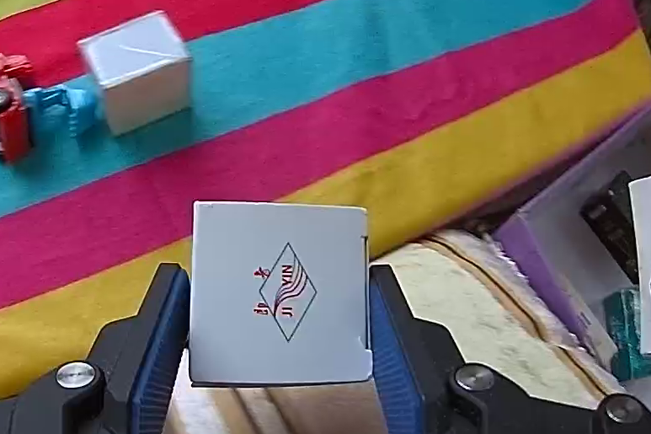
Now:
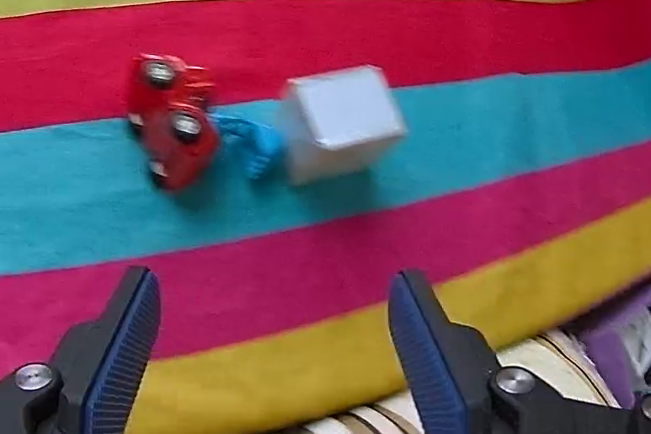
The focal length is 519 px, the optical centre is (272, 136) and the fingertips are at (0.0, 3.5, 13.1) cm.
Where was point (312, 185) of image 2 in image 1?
[133, 132]
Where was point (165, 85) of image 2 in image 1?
out of view
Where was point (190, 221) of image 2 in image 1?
[30, 184]
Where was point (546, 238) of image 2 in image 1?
[408, 137]
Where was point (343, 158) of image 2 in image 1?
[134, 97]
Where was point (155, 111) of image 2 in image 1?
out of view
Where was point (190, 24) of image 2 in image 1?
[30, 28]
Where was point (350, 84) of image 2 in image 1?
[135, 31]
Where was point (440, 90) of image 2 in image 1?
[271, 23]
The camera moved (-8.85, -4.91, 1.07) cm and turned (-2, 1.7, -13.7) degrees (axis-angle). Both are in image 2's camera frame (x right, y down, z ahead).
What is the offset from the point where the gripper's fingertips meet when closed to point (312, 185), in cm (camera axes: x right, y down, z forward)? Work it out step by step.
Match in image 1: (133, 132)
Lens distortion: small
Without the rotation = (133, 132) rotated by (2, -1.7, 13.7) degrees = (123, 79)
Parallax in x = 123 - 312 = -189 px
Pixels from centre = 123 - 272 = -149 px
Depth = (focal length * move right - pixels from centre * move ahead) / parallax = (519 * (-8.85) - (-149) * 1.07) / (-189) = (-4593.15 - (-159.43)) / (-189) = -4433.72 / (-189) = 23.5 cm
Right of the camera = (x - centre x) * depth / focal length = (312 - 272) * 23.5 / 519 = 1.8 cm
Down from the camera = (y - centre y) * depth / focal length = (185 - 136) * 23.5 / 519 = 2.2 cm
Offset = (right, down, depth) - fingertips = (1.8, 2.2, 23.5) - (0.0, 3.5, 13.1) = (1.8, -1.3, 10.4) cm
Is that point where the fingertips would close? no
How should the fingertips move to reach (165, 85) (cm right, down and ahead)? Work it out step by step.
Match in image 1: out of view, so can't triangulate
Estimated depth ≈ 19.9 cm
Right of the camera = (x - centre x) * depth / focal length = (165 - 272) * 19.9 / 519 = -4.1 cm
Down from the camera = (y - centre y) * depth / focal length = (85 - 136) * 19.9 / 519 = -2.0 cm
Offset = (right, down, depth) - fingertips = (-4.1, -2.0, 19.9) - (0.0, 3.5, 13.1) = (-4.1, -5.5, 6.8) cm
Is that point where the fingertips would close? no
